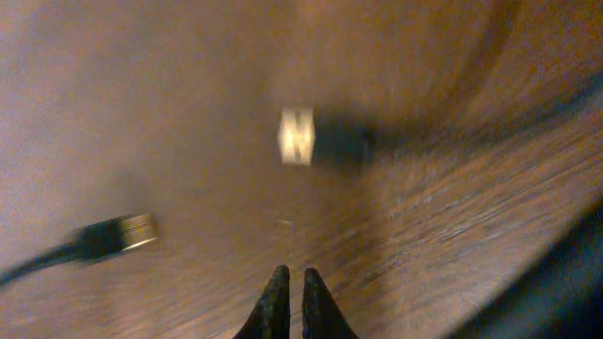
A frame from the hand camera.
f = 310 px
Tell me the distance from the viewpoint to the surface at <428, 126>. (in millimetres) 97 mm
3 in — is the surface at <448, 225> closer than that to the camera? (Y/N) N
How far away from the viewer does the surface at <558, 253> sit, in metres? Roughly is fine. 0.08 m
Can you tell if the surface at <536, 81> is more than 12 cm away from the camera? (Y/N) N
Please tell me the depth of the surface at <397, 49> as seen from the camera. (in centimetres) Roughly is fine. 10 cm
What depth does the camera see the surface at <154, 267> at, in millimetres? 125 mm
